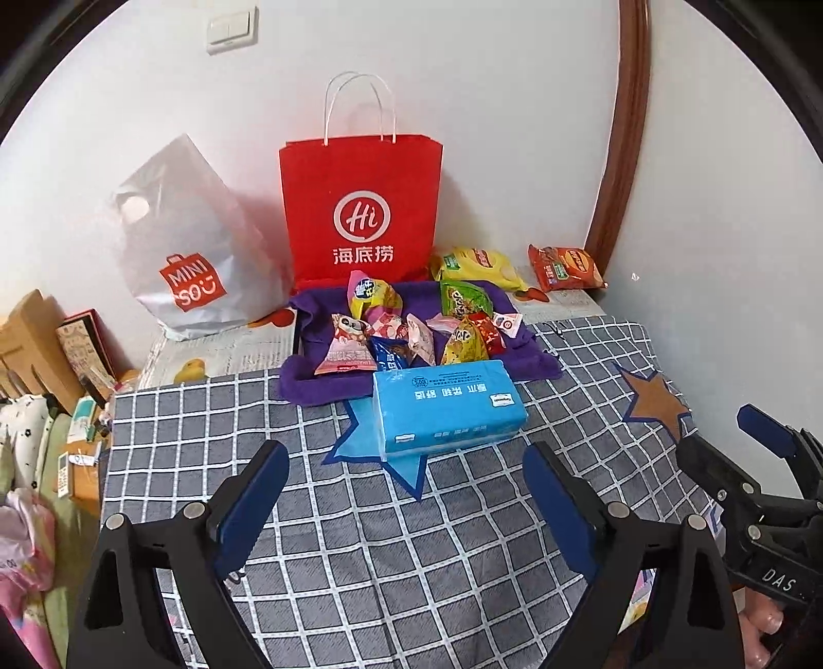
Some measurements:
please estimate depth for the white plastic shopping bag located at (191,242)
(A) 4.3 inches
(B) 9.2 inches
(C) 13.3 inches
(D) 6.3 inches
C
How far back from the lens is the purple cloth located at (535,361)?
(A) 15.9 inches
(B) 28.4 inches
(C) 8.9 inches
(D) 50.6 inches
A
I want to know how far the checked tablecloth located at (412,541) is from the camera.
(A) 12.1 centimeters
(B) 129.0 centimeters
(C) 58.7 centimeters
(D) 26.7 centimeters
D
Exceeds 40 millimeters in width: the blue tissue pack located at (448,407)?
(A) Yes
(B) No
A
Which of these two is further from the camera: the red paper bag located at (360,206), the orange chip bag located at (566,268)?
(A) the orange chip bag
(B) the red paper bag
A
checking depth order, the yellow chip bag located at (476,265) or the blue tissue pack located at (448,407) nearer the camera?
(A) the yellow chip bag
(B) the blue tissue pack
B
